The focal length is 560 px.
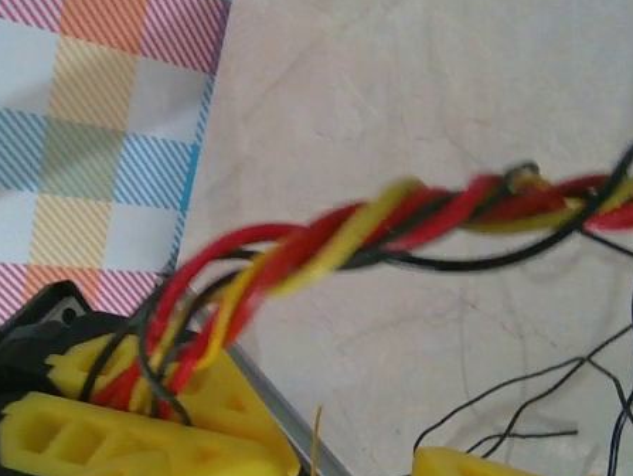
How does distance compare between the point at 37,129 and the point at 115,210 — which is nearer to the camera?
the point at 37,129

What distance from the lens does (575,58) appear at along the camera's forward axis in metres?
0.280

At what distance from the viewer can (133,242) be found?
2.294 ft

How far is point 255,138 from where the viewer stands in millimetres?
540

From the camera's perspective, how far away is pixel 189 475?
0.105m

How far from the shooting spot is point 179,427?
0.377ft

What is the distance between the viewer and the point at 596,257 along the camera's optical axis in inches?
10.26

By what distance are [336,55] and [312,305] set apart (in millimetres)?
196

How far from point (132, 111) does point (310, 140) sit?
0.954 feet

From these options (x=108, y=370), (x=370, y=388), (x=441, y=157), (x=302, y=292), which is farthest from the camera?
(x=302, y=292)

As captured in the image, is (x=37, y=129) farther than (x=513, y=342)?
Yes

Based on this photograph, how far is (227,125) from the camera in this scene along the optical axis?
59.4cm

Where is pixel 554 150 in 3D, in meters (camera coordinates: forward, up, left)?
(0.284, 0.043, -0.117)

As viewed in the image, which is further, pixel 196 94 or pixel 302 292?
pixel 196 94

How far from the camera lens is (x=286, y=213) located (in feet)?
1.578

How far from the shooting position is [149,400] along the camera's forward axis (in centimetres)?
11.7

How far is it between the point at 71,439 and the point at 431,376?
0.832 ft

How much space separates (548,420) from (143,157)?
548mm

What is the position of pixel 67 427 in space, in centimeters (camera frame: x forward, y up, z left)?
(11.6, -4.1, 5.4)

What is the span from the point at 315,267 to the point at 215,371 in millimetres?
59

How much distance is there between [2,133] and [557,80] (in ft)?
1.783

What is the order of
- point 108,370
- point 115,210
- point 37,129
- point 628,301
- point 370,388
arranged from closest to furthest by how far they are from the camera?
point 108,370, point 628,301, point 370,388, point 37,129, point 115,210

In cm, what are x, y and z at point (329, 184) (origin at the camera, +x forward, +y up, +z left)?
(43.4, 4.0, -0.9)
